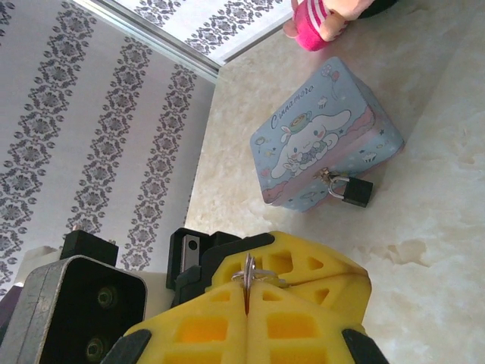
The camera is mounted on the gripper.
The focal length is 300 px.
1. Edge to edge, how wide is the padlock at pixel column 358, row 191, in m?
0.030 meters
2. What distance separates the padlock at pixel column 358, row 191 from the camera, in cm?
35.7 centimeters
